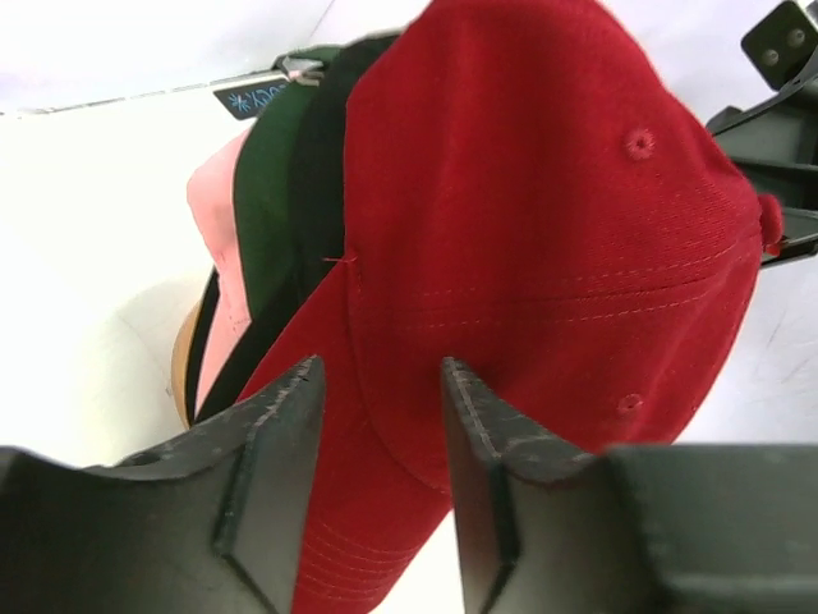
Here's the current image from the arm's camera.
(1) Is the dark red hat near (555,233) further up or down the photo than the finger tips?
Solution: Up.
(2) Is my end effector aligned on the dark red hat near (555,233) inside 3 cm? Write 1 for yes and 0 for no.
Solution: 0
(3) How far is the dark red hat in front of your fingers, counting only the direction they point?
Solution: 1.9 cm forward.
